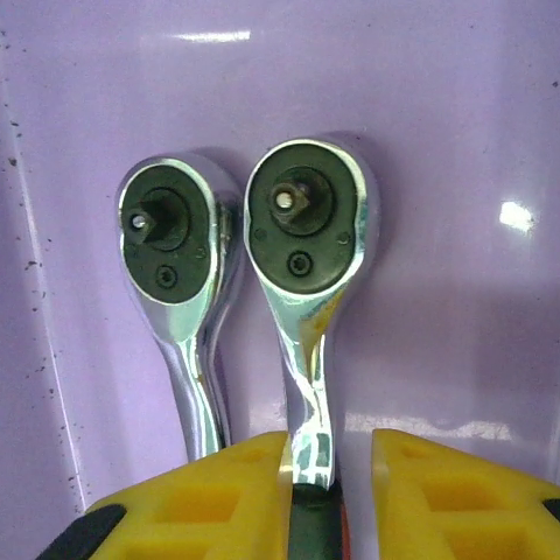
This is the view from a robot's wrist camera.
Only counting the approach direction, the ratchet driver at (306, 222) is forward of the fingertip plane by 11 millimeters.
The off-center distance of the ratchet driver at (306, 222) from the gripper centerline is 5 millimeters left.
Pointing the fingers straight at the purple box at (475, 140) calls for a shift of 29 millimeters right and 58 millimeters up.
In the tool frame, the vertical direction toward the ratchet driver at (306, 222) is up.
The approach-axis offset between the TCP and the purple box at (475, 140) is 27 millimeters.
